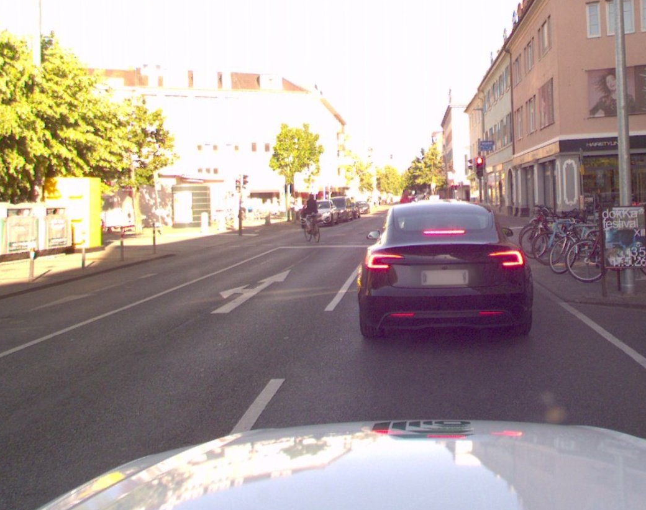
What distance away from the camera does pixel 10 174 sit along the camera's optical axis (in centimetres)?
1990

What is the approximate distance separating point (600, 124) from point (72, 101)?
2073cm

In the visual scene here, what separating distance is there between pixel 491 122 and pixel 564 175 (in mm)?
23581

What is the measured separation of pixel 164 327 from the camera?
7756 millimetres

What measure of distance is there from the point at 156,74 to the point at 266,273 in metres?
74.8

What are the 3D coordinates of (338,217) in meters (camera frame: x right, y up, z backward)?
(1.24, 2.43, -38.26)

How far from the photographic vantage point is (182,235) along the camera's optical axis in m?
31.1

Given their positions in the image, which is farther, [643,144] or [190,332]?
[643,144]

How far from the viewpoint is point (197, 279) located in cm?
1278

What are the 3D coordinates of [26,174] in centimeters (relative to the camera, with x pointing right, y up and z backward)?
(-896, 255, -2014)

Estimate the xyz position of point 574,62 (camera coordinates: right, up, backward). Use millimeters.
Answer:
(11313, 8468, -24907)

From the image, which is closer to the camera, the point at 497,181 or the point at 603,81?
the point at 603,81

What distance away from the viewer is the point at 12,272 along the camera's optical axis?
52.7 ft

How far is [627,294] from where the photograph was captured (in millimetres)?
8050

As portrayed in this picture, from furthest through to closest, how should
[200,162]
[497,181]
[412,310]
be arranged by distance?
[200,162]
[497,181]
[412,310]

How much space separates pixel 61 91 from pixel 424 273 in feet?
57.2

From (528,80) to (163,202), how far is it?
26.5 metres

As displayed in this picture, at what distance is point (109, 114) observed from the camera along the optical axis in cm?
2265

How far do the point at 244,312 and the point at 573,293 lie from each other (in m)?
4.72

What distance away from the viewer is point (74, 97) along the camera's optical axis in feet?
71.7

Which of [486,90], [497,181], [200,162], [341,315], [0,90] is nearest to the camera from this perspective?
[341,315]

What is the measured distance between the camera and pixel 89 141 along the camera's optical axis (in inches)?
875
